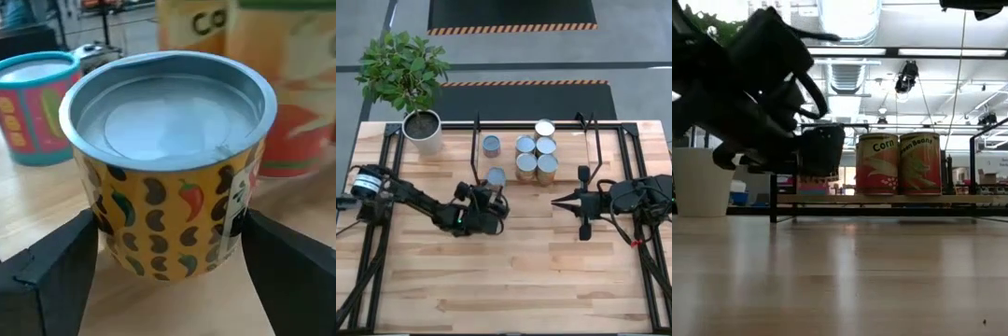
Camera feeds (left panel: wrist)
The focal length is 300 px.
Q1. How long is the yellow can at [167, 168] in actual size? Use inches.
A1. Looks like 3.0 inches.

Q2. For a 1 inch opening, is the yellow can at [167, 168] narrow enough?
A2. No.

